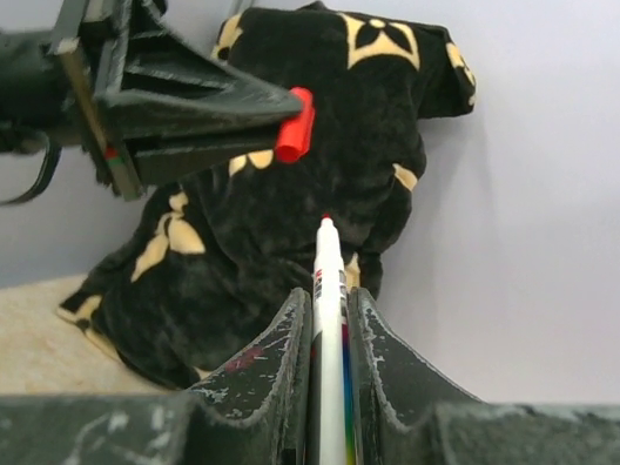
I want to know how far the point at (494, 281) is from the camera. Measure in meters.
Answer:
0.764
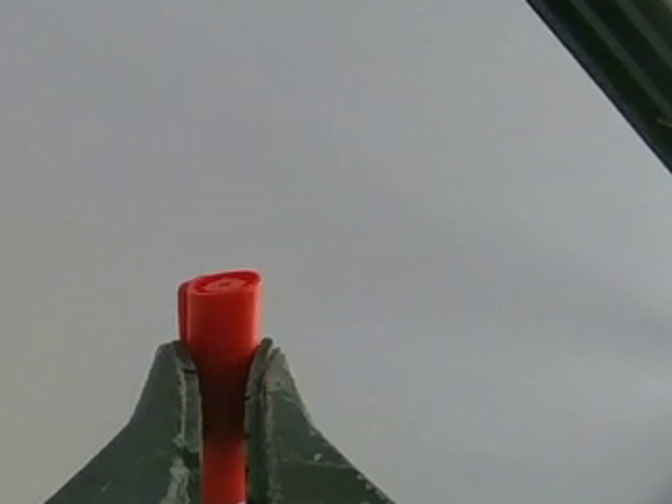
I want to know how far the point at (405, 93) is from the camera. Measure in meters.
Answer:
0.843
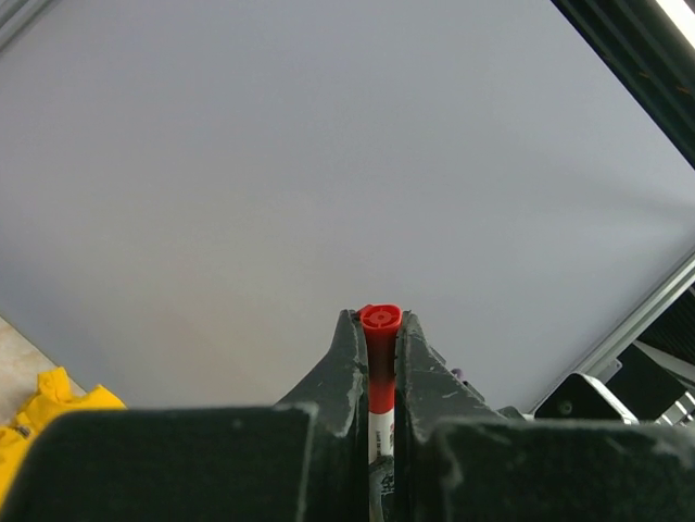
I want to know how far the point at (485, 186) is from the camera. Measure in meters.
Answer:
0.752
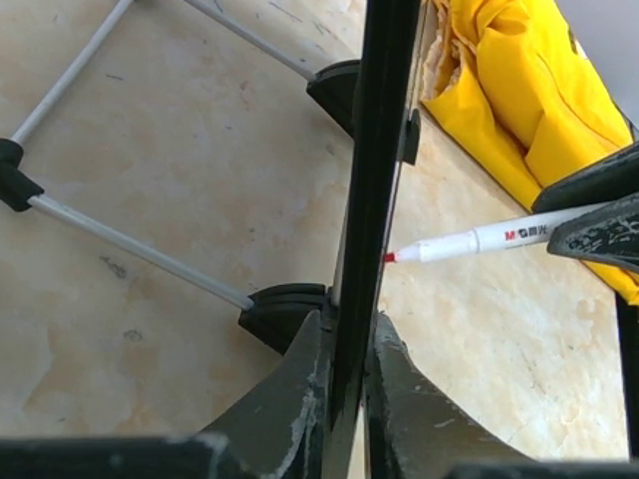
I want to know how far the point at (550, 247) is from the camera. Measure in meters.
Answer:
0.215
